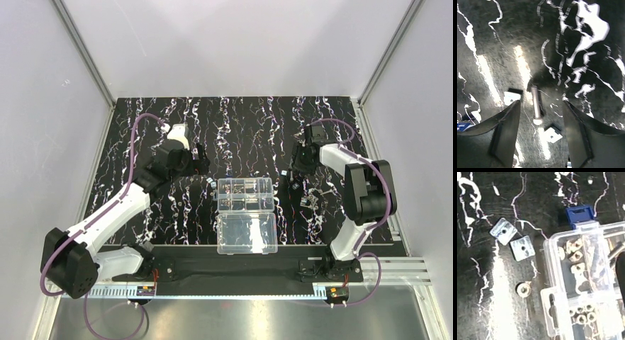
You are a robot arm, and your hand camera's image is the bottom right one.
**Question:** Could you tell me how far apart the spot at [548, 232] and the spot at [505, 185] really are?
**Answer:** Around 6 centimetres.

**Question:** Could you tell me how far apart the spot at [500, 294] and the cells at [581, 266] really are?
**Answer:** Around 9 centimetres.

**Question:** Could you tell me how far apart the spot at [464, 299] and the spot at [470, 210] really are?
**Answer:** Around 8 centimetres.

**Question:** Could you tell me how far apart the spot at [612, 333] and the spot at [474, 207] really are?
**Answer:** Around 18 centimetres.

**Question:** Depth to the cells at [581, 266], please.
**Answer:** Its depth is about 34 centimetres.

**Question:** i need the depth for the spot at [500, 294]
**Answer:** Looks like 31 centimetres.

